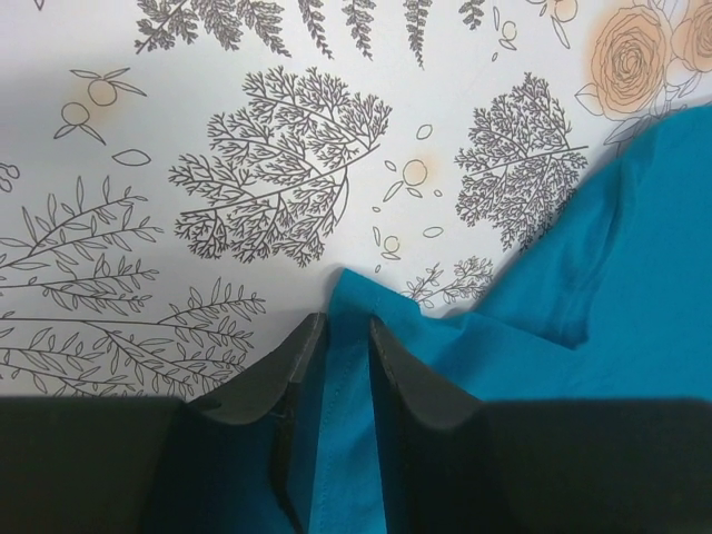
Operator: Need the farther of the surface at 570,213 and the surface at 137,219 from the camera.
Robot: Probably the surface at 570,213.
Operator: Guess how far the surface at 428,352 is from the lens.
Robot: It's about 16.6 cm away.
Operator: Quick one: depth of the surface at 621,206?
Robot: About 16.6 cm.
Operator: Give me the range from the camera to the surface at 515,329.
Robot: Around 17.1 cm.
Operator: Is the surface at 505,186 nearer to the camera than the surface at 310,26, or the other way round?
Robot: The surface at 310,26 is the nearer one.
Operator: need distance the surface at 505,186 to the surface at 621,206
Robot: Looks like 4.7 cm.
Operator: need distance the surface at 428,352 to the surface at 137,219
Robot: Somewhere around 11.0 cm.
